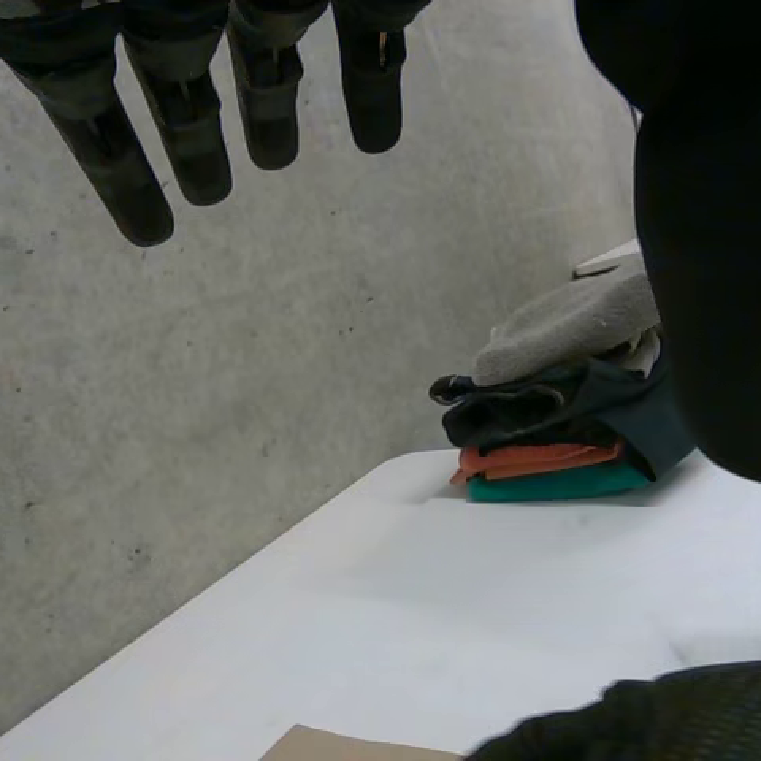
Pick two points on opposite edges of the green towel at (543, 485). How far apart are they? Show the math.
Actual span ≈ 18.2 cm
Opposite edges: (469, 494), (642, 474)
Span in pixels = sqrt((642 - 469)^2 + (494 - 474)^2) = 174 px
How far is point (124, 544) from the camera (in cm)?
62.4
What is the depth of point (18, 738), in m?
0.503
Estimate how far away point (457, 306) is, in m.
1.202
